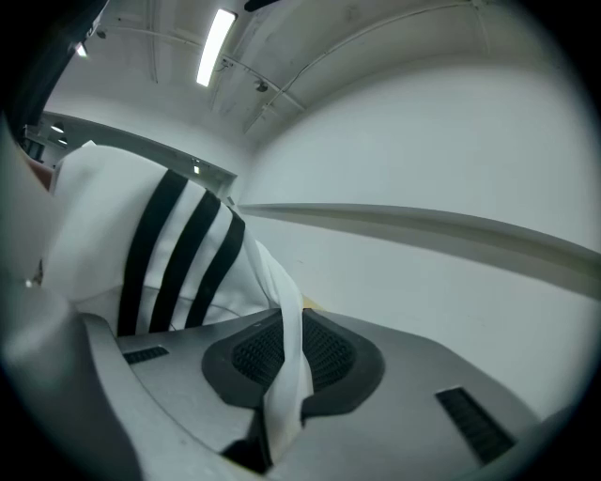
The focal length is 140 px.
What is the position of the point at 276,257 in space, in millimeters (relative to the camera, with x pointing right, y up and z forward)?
(-269, -200, 1588)

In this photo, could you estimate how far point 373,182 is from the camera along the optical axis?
2.508 ft

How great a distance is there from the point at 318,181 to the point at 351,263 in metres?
0.712

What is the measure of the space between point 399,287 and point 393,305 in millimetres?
102

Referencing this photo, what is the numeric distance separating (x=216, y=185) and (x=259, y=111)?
455.3 cm

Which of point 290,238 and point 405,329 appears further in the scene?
point 290,238

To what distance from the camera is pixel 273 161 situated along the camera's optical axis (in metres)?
1.988

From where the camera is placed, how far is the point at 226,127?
2528mm

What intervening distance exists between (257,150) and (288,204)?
2.399 metres

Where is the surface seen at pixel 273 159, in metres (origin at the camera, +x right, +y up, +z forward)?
(-0.414, 1.262, 2.024)

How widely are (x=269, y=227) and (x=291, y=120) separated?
6.077ft

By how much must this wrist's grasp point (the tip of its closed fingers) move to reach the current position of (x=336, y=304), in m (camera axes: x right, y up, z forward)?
(0.256, -0.391, 0.806)

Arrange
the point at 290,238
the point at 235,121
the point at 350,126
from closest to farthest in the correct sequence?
the point at 350,126 < the point at 290,238 < the point at 235,121

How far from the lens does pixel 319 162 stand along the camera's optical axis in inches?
46.69

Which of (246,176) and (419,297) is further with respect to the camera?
(246,176)

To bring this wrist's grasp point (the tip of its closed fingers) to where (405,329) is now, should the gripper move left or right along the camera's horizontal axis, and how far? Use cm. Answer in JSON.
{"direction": "right", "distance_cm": 54.4}

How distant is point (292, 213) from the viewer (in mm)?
1534

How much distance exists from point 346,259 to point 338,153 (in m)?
0.844

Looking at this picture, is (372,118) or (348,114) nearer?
(372,118)

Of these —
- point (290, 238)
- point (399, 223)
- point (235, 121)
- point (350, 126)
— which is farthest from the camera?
point (235, 121)

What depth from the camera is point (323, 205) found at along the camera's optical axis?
41.60 inches

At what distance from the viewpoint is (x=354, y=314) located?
0.805m

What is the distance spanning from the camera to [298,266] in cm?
129.2

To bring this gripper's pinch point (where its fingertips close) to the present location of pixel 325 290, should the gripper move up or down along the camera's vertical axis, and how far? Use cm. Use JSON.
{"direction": "down", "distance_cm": 32.0}

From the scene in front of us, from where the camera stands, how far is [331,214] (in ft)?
3.669

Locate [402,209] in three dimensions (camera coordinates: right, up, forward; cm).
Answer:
(52.3, 15.5, 63.1)

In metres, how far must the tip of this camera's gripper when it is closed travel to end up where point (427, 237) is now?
0.811
